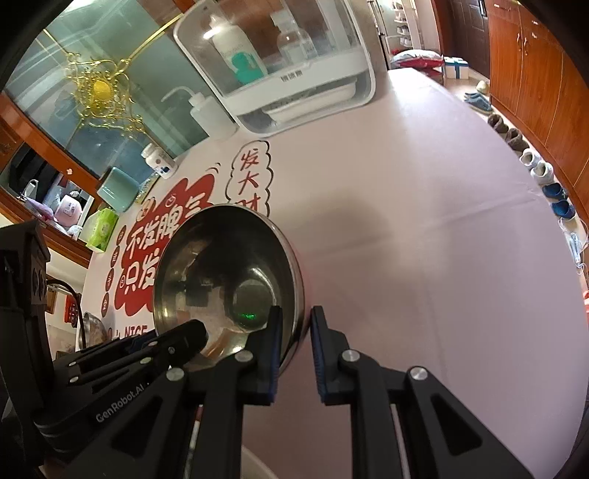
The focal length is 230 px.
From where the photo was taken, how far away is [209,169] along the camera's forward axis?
16.02 inches

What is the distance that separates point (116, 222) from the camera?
55.3 cm

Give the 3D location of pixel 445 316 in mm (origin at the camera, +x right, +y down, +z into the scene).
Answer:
(132, 55, 160)

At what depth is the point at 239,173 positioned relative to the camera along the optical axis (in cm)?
35.6

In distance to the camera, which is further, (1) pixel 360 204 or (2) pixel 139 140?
(2) pixel 139 140

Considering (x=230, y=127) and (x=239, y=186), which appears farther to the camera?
(x=230, y=127)

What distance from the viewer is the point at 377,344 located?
0.176 m

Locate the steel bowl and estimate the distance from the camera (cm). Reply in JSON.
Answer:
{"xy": [220, 272], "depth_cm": 17.3}

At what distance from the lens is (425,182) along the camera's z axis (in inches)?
8.60

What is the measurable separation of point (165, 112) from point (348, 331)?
0.644 metres

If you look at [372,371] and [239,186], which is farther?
[239,186]

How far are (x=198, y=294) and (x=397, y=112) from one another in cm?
37.3

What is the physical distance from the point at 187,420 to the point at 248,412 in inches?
6.88

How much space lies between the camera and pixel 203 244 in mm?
163

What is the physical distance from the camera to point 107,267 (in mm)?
463

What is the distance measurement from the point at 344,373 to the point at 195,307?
139mm

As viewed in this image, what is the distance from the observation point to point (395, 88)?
1.022 feet

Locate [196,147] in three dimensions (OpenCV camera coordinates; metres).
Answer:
(-0.256, -0.277, 0.496)
